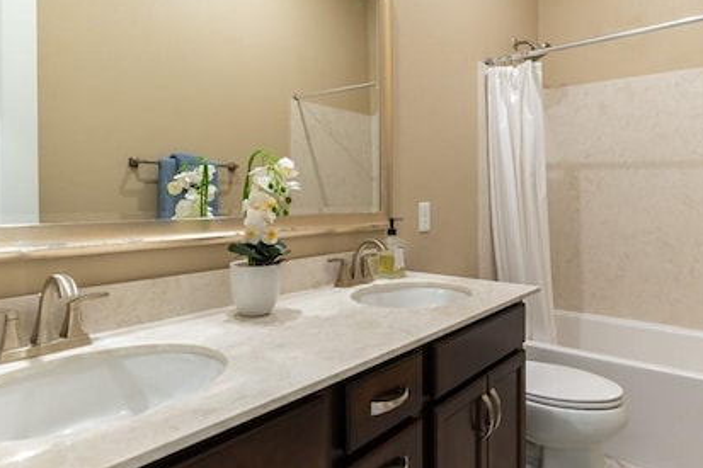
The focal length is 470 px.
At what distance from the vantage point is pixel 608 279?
2.69m

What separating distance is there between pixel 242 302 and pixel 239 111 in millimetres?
534

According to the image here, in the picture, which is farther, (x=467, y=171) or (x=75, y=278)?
(x=467, y=171)

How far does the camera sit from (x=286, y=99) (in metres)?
1.45

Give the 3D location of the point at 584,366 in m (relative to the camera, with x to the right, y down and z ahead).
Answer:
(1.04, 0.58, 2.11)

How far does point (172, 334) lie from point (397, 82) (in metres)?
1.24

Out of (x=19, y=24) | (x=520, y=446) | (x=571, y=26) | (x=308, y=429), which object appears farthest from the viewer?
(x=571, y=26)

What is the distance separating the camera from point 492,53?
2.35 meters

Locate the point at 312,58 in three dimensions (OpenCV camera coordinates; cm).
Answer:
(-13, -58, 152)

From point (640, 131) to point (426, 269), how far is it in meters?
1.56

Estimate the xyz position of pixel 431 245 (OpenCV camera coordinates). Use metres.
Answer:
(0.35, 0.04, 2.02)

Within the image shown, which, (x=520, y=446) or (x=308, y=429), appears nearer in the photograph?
(x=308, y=429)

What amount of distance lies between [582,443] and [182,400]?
148 centimetres

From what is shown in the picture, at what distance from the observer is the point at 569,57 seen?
8.94 feet

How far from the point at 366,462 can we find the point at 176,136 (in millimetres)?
846

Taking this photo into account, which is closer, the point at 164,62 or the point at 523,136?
the point at 164,62

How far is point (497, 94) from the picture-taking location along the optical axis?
226cm

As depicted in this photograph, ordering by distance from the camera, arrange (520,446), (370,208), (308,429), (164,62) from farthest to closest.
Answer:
(370,208)
(520,446)
(164,62)
(308,429)

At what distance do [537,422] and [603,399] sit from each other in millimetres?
240

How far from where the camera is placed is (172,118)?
3.83 ft

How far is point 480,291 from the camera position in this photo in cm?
145

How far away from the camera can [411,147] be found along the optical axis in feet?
6.18

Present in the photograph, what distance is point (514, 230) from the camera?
226 cm
